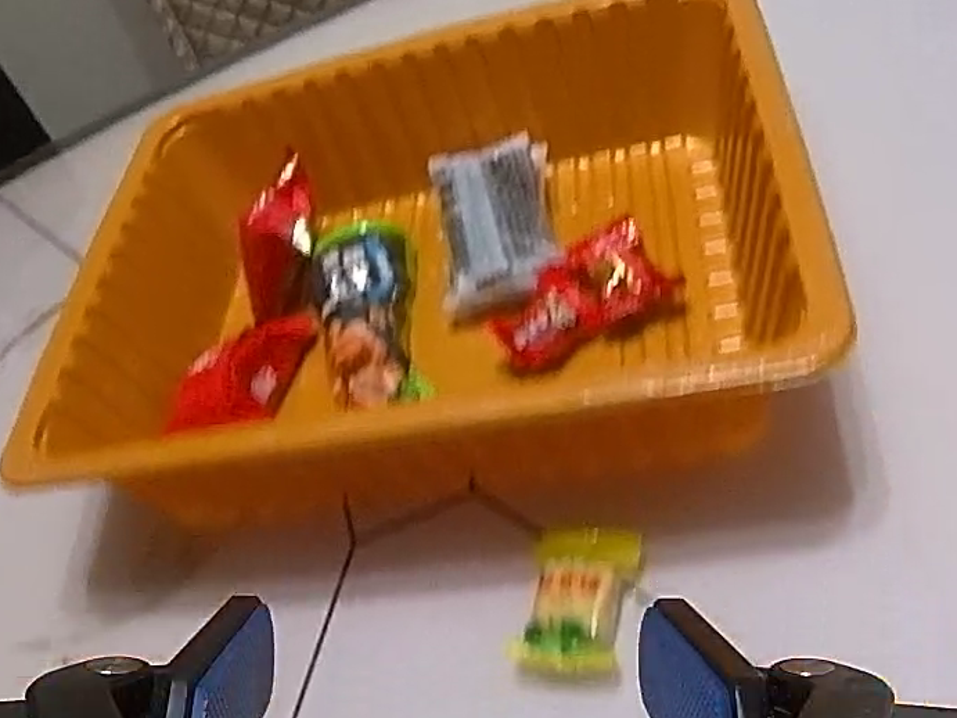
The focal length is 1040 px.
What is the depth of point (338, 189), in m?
0.47
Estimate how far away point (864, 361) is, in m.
0.33
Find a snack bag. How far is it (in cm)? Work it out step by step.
Pixel: (585, 566)
Edge pixels: (536, 590), (619, 611)
Span in pixels = √((619 − 536)² + (611 − 590)²) = 86 px
Actual span ≈ 2.5 cm
Depth = focal length × actual span / span in pixels = 1040 × 2.5 / 86 = 30.2 cm
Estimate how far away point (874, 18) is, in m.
0.45
